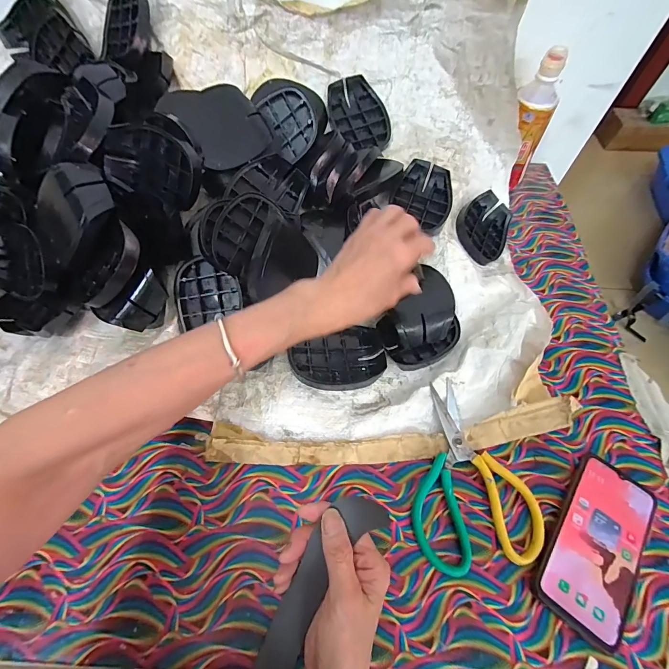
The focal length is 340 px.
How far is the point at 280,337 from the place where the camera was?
276 millimetres

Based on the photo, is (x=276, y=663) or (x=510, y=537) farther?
(x=510, y=537)

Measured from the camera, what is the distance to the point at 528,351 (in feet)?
1.390

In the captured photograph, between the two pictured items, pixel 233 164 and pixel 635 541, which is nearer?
pixel 635 541

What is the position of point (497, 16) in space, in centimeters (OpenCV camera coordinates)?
(21.9, -42.7, 45.8)

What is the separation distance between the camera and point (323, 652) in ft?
0.812

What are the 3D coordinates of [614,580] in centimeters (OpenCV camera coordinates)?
(26.5, 23.3, 32.3)

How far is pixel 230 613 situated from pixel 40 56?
0.798m

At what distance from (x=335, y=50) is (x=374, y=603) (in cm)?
70.3

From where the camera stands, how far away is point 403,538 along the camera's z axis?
1.122ft

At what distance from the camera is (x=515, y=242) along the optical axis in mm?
570

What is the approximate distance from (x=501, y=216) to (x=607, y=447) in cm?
36.1

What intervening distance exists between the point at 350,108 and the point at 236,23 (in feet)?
0.687

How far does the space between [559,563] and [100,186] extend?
610 mm

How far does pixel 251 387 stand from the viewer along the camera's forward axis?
0.413 meters

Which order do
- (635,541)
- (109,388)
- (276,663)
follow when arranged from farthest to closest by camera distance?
(635,541), (276,663), (109,388)

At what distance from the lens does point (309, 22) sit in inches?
20.24

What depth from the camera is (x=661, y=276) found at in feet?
4.122

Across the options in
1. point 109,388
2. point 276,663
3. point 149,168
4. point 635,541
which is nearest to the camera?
point 109,388

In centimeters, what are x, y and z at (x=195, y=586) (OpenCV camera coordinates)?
(-13.0, 23.5, 31.9)

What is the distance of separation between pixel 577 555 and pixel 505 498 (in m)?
0.073

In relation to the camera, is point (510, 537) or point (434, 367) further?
point (434, 367)

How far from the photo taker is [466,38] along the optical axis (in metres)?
0.503
